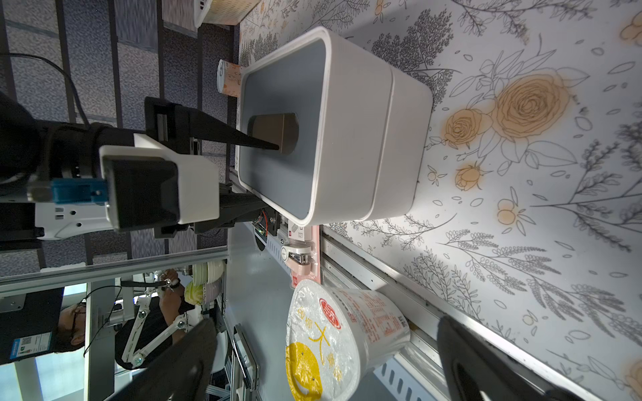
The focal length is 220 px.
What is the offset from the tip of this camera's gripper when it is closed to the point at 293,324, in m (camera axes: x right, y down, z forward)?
(-0.031, 0.061, 0.123)

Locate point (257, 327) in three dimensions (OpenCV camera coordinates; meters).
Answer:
(-0.179, 0.314, 0.599)

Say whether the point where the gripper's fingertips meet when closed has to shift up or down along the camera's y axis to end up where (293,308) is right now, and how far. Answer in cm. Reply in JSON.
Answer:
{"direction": "down", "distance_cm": 4.7}

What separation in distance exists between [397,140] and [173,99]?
698mm

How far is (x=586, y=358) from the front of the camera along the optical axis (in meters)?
0.134

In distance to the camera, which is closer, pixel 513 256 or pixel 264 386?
pixel 513 256

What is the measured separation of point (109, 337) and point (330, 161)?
3.419 ft

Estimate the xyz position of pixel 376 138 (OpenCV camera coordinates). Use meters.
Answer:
(0.040, -0.045, 0.171)

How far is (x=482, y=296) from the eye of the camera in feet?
0.582

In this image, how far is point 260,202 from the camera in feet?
0.732

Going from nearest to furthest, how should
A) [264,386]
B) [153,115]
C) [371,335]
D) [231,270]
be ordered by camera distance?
[153,115] < [371,335] < [264,386] < [231,270]

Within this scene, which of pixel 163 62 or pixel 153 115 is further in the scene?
pixel 163 62

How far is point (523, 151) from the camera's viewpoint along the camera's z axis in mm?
155

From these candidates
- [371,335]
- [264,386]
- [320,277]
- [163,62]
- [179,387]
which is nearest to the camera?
[179,387]

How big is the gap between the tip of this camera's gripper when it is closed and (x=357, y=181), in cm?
10.2

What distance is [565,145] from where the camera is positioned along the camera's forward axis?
13.9cm

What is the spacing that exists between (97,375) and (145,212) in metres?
0.965

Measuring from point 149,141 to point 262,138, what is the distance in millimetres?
93

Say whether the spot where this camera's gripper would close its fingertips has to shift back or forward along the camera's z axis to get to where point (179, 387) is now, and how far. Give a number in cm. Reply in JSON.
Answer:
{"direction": "back", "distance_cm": 1.7}

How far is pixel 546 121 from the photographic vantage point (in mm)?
145

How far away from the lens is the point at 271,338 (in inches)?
20.56

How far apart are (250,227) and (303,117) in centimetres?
50.3

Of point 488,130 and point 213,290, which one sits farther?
point 213,290

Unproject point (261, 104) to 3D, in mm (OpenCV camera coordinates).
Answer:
(-61, -89, 219)

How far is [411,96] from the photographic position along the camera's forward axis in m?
0.183

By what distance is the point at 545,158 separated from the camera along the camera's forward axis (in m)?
0.146

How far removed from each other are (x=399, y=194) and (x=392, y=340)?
122mm
